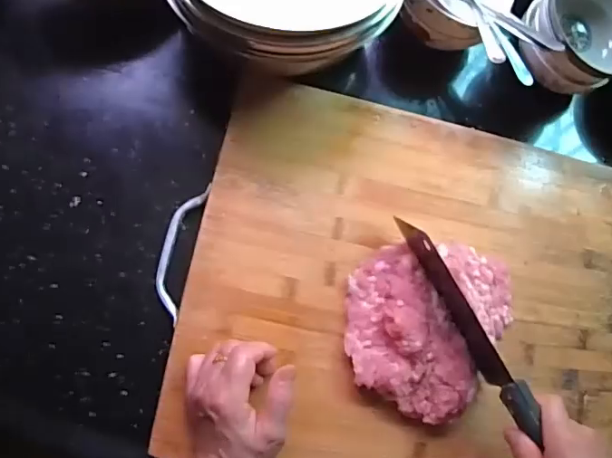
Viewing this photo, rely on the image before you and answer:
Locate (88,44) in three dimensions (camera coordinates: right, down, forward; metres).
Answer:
(-0.228, -0.185, 0.521)

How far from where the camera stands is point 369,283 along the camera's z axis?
468 mm

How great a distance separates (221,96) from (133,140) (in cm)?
9.5

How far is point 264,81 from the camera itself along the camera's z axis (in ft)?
1.628

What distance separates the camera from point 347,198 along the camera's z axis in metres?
0.493

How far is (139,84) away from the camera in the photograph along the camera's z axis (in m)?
0.512

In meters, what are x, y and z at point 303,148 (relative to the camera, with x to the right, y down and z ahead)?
(-0.002, -0.072, 0.497)

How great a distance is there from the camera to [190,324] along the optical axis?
0.454 meters

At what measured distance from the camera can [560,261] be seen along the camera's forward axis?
0.505m

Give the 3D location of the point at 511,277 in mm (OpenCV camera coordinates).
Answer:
(191, 50, 495)

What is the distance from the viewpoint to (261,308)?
1.527 feet

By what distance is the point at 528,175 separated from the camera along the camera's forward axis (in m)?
0.514

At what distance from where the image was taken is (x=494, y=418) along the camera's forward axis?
1.510ft
